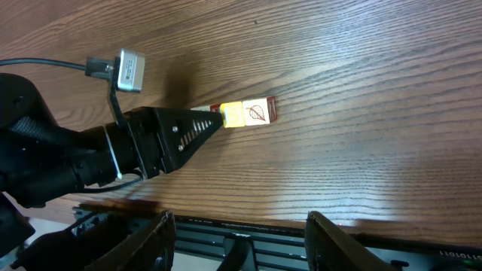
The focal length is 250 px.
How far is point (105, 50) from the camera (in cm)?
40.7
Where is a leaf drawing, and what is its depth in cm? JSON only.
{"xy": [257, 113], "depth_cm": 28.2}
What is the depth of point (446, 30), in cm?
21.7
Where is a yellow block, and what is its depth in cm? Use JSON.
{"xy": [231, 108], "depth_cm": 29.4}
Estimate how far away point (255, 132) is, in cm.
32.1
